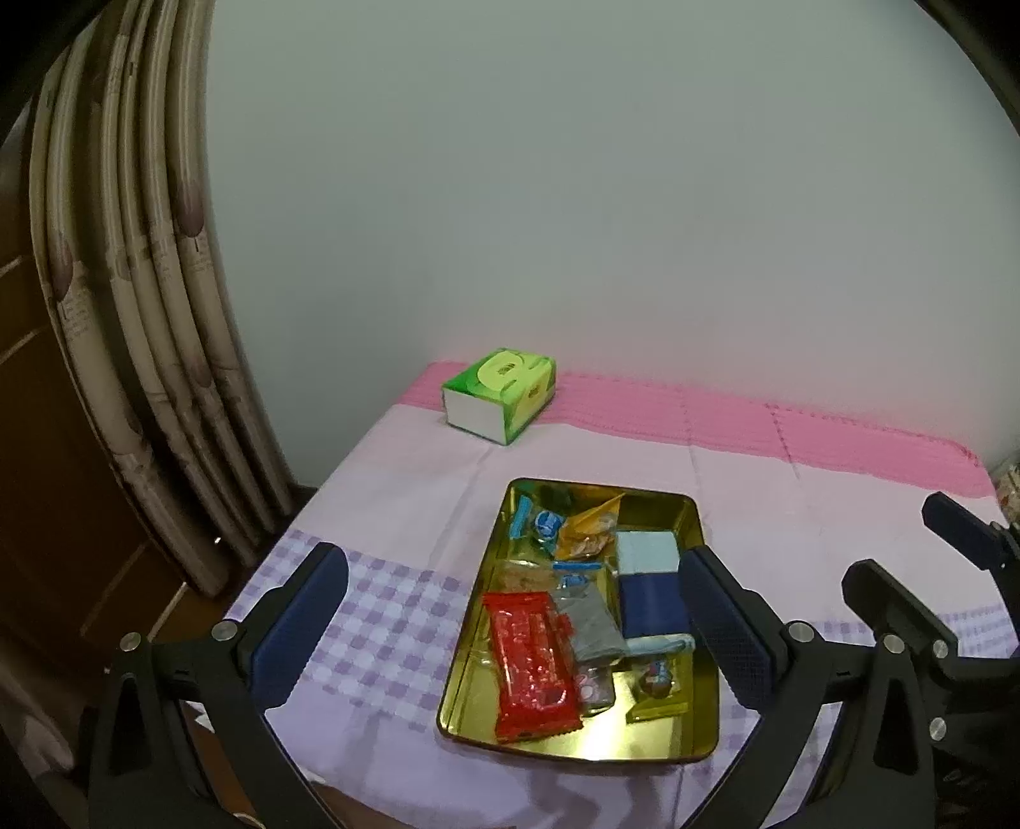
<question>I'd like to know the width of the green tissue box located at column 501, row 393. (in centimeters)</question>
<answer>That'd be about 12.5 cm.</answer>
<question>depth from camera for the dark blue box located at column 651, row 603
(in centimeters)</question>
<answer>The dark blue box located at column 651, row 603 sits about 26.1 cm away.</answer>
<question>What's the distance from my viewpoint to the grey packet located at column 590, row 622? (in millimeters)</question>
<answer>I'd estimate 232 mm.</answer>
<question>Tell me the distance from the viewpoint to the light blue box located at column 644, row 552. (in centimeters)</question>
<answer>It's 30.2 cm away.</answer>
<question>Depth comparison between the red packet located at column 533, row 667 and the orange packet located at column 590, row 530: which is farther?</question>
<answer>The orange packet lies farther out.</answer>
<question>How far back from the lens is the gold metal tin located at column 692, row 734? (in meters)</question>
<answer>Roughly 0.195 m from the viewpoint.</answer>
